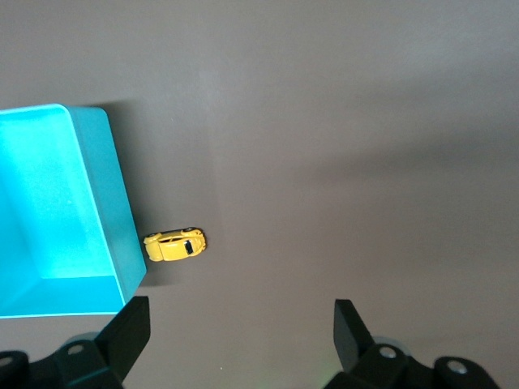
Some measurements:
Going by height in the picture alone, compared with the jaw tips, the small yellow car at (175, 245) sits higher.
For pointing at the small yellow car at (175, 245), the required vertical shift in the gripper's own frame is down.
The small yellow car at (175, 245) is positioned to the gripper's left.
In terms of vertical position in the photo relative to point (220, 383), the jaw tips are further up.
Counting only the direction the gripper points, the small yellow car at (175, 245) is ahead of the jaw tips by 0.353 metres.
